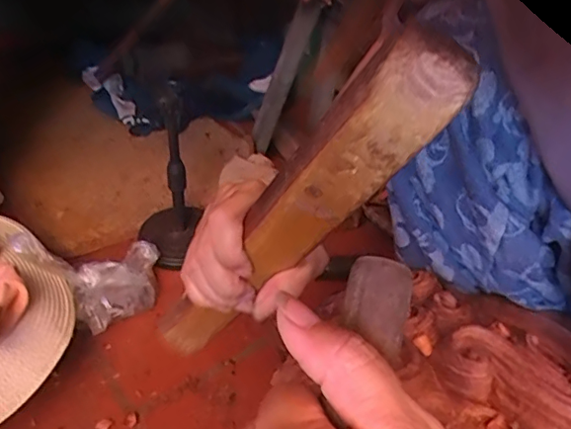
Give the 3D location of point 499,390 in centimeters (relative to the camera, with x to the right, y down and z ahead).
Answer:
(11.7, 9.6, 30.0)

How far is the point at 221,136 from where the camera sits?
921 mm

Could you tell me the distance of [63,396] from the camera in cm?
53.6

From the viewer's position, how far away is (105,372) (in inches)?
22.13

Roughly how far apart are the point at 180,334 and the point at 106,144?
558 mm

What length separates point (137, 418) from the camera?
20.61 inches

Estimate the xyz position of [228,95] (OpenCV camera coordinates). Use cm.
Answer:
(-12.0, -25.1, 115.8)

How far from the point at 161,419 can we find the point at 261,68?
31.85 inches

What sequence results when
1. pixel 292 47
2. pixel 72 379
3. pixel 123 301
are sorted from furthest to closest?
1. pixel 292 47
2. pixel 123 301
3. pixel 72 379

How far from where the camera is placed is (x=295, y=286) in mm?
323

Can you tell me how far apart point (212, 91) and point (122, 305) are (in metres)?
0.593

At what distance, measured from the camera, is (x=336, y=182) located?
0.263 m

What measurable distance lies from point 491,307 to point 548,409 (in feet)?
0.305

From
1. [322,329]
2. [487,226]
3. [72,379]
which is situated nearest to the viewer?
[322,329]

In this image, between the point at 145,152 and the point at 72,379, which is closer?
the point at 72,379

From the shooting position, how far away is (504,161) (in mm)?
279

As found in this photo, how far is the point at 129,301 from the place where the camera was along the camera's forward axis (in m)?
0.615

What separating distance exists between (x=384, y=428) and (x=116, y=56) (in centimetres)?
94.6

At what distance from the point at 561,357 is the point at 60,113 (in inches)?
29.41

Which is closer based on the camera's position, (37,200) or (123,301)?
(123,301)

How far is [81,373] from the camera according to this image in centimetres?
55.8

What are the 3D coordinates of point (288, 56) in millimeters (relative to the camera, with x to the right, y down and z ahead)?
(5, -212, 737)
